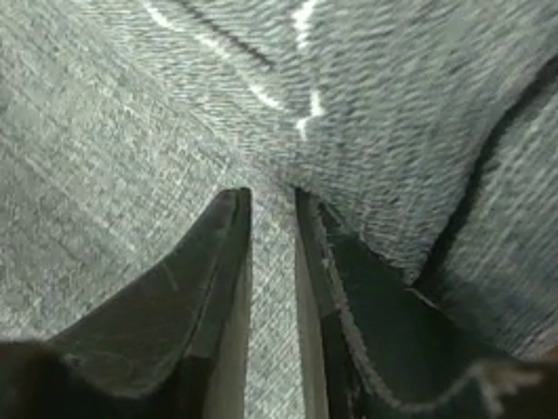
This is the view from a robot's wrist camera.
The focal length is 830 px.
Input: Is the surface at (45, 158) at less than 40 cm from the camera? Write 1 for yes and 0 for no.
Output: 1
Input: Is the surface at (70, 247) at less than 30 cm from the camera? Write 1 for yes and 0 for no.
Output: 1
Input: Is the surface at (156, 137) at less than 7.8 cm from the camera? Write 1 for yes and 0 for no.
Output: 0
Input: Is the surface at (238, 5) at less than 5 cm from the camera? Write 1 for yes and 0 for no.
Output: 0
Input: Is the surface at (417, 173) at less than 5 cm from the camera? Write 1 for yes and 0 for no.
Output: 0
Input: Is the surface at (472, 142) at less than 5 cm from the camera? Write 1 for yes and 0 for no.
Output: 0
